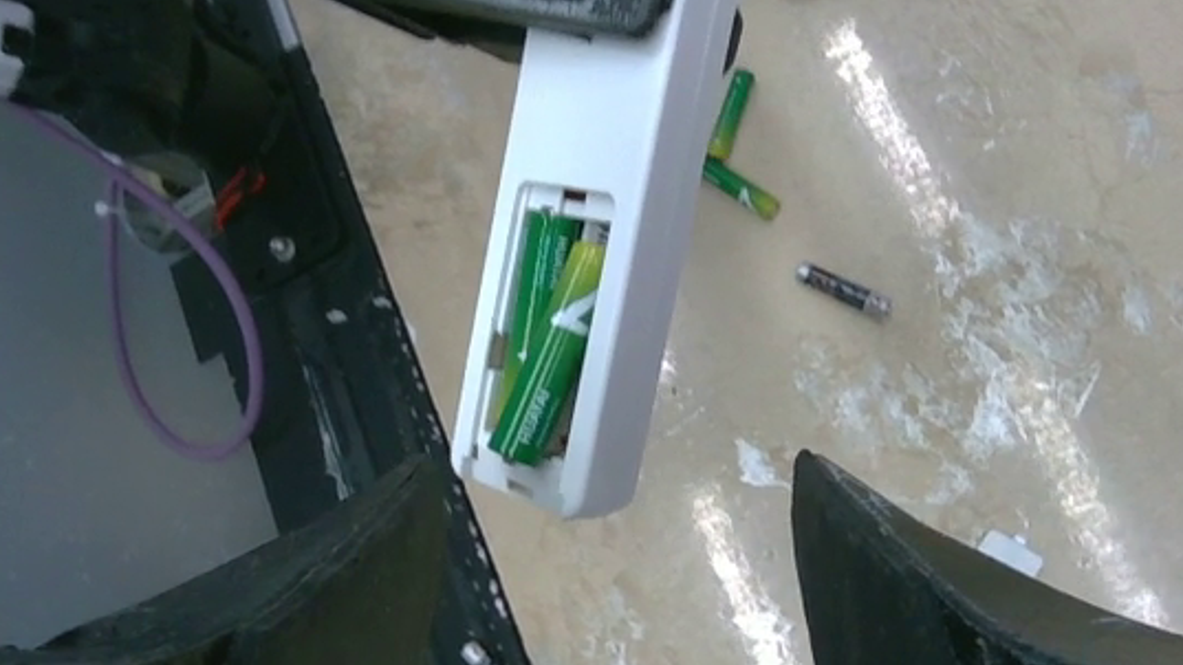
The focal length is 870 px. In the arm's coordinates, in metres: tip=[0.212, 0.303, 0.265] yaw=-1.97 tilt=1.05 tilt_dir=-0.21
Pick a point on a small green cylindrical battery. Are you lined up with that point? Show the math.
Small green cylindrical battery: at (545, 384)
Going straight down, the gripper lands at: (638, 471)
Error right in the picture: about -0.014 m
Error up in the picture: about 0.016 m
Picture right, in the arm's axes = (cos(yaw), sin(yaw)) = (cos(-1.97), sin(-1.97)) = (-0.389, -0.921)
Picture up, in the arm's axes = (-sin(yaw), cos(yaw)) = (0.921, -0.389)
Move = error right * picture right + error up * picture up = -0.014 * (-0.389, -0.921) + 0.016 * (0.921, -0.389) = (0.020, 0.007) m
Target = tip + move = (0.212, 0.303) + (0.020, 0.007) = (0.232, 0.310) m
Distance to move = sqrt(0.020^2 + 0.007^2) = 0.021 m
Lined up (within 0.02 m)? 0.021 >= 0.02, so no
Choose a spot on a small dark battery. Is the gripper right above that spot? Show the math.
Small dark battery: at (862, 298)
Going straight down, the gripper lands at: (638, 471)
Error right in the picture: about 0.030 m
Error up in the picture: about 0.080 m
Picture right, in the arm's axes = (cos(yaw), sin(yaw)) = (cos(-1.97), sin(-1.97)) = (-0.389, -0.921)
Picture up, in the arm's axes = (-sin(yaw), cos(yaw)) = (0.921, -0.389)
Move = error right * picture right + error up * picture up = 0.030 * (-0.389, -0.921) + 0.080 * (0.921, -0.389) = (0.062, -0.059) m
Target = tip + move = (0.212, 0.303) + (0.062, -0.059) = (0.274, 0.244) m
Distance to move = sqrt(0.062^2 + (-0.059)^2) = 0.086 m
Lined up (within 0.02 m)? 0.086 >= 0.02, so no
